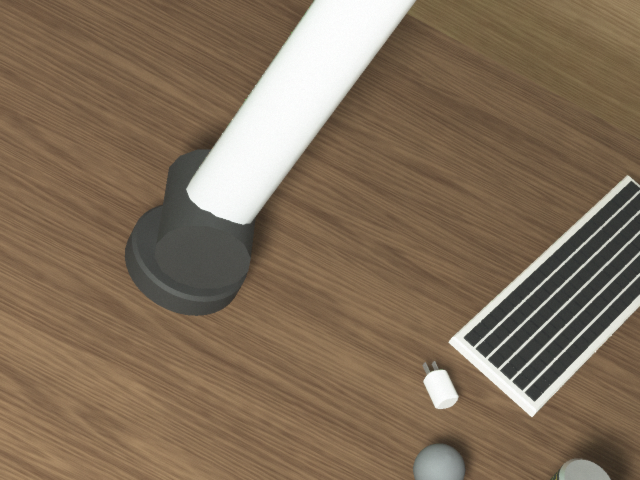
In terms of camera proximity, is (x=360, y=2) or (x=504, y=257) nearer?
(x=360, y=2)

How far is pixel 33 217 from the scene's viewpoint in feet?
7.143

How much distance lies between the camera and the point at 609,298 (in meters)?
2.415

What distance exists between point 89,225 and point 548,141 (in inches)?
26.94

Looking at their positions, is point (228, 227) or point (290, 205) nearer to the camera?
point (228, 227)

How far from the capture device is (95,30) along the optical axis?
7.849 feet

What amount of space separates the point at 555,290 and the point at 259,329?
1.324 ft

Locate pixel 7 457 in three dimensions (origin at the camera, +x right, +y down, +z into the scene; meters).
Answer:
(-0.314, 0.219, 1.975)

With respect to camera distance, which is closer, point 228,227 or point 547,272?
point 228,227

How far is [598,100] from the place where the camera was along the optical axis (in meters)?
3.863

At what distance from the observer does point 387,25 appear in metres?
1.872

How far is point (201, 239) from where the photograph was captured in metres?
2.088

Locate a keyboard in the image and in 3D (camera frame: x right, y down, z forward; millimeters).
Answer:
[561, 304], at (293, 78, 2380)

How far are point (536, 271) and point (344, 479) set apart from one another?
1.407 ft

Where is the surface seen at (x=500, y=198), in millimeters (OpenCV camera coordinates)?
(228, -52, 2478)

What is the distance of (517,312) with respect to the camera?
2342 mm

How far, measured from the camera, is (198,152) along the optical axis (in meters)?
2.144

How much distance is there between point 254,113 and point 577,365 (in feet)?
1.885
